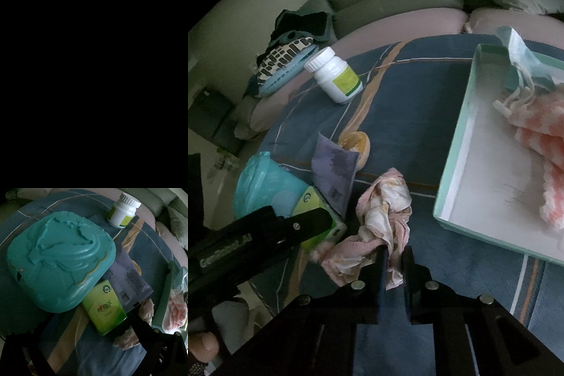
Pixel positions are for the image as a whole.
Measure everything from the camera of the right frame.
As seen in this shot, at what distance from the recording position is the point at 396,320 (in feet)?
0.342

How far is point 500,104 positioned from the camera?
0.108 m

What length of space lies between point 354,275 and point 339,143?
6.11 inches

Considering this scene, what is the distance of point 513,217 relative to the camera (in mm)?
95

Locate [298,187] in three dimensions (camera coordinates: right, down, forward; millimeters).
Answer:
(-89, -2, 193)

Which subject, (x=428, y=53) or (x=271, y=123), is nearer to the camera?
(x=428, y=53)

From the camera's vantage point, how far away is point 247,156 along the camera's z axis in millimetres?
2367

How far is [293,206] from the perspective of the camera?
0.618ft

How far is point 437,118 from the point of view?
0.161m

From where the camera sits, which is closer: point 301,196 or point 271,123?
point 301,196

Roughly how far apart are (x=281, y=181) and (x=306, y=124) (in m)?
0.173

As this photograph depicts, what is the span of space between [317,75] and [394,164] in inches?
7.63

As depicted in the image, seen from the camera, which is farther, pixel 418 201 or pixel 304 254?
pixel 304 254

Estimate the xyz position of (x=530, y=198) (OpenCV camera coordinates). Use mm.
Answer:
(109, 5, 91)

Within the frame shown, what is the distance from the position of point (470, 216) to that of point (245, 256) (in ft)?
0.468

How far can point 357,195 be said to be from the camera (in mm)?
169

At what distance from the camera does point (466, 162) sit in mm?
128
